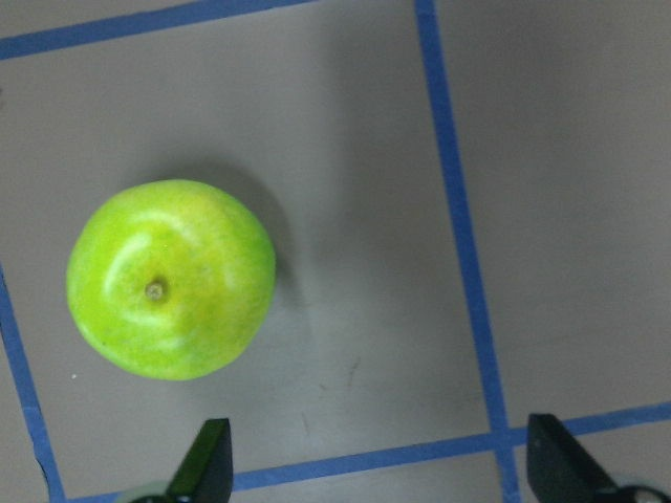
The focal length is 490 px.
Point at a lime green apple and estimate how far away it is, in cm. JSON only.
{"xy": [171, 280], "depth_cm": 18.9}
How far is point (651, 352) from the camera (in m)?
0.244
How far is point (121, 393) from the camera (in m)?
0.245
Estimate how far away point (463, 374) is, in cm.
24.6
